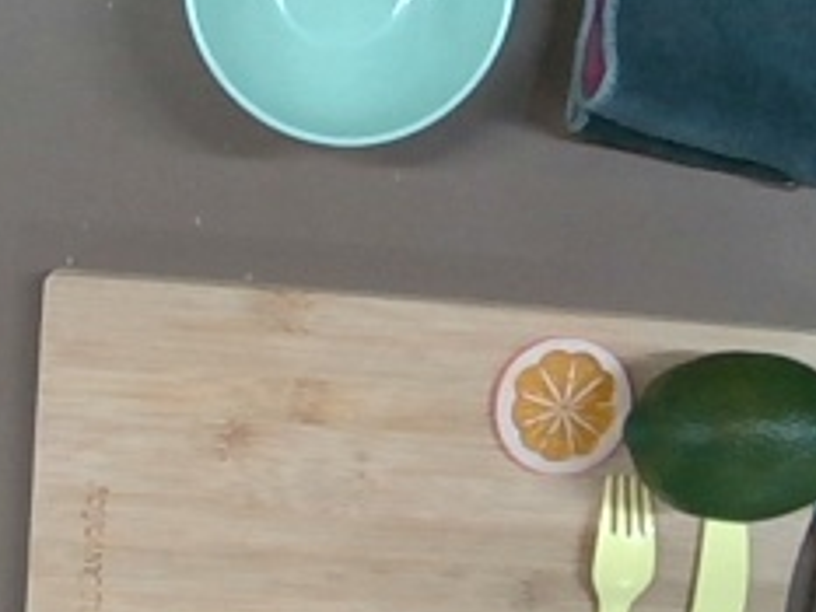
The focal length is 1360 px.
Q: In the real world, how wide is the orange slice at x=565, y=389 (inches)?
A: Best guess: 2.1 inches.
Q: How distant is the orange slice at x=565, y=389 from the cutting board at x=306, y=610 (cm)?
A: I'd say 14.3 centimeters.
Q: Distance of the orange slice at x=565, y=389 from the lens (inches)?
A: The camera is 22.0 inches from the orange slice at x=565, y=389.
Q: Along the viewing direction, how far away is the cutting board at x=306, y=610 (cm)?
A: Maybe 57.6 centimeters.
